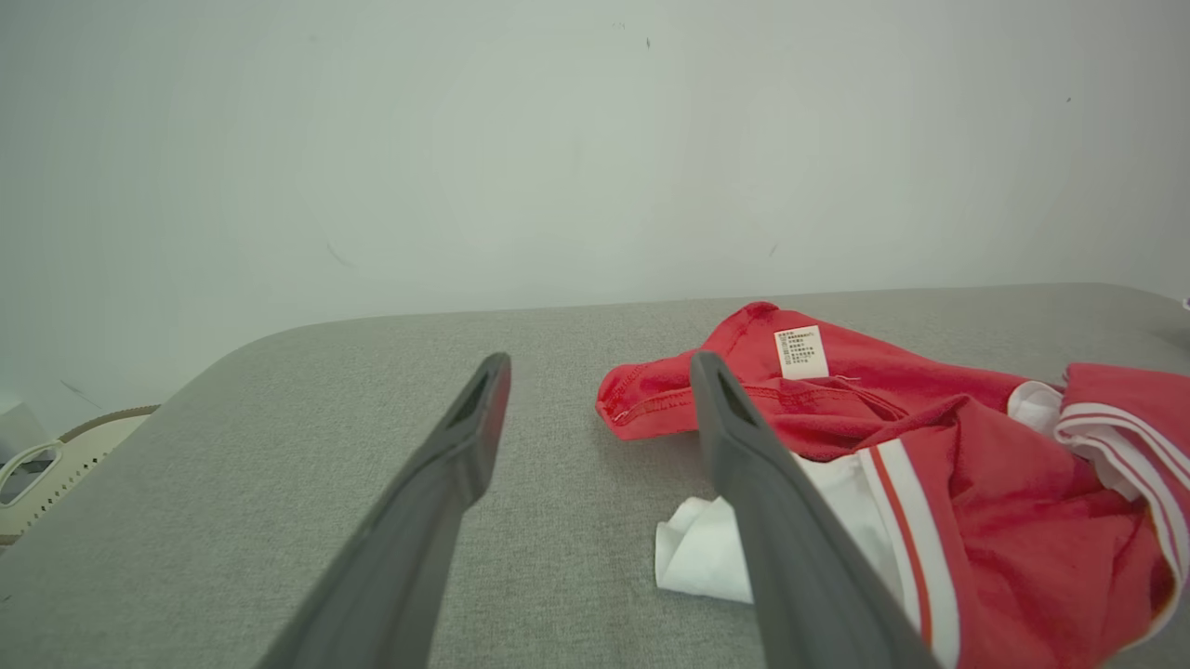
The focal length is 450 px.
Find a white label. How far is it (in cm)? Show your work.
Location: (799, 342)
Opposite edges: (779, 358), (823, 350)
Apparent span = sqrt((823 - 779)^2 + (358 - 350)^2) = 45 px
Physical span ≈ 2.5 cm
Depth = focal length * physical span / apparent span = 450 * 2.5 / 45 = 25.0 cm
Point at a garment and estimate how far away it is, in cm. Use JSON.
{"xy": [1018, 477], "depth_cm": 17.5}
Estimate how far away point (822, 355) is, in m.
0.253
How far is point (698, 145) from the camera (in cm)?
52.6
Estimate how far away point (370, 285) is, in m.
0.575
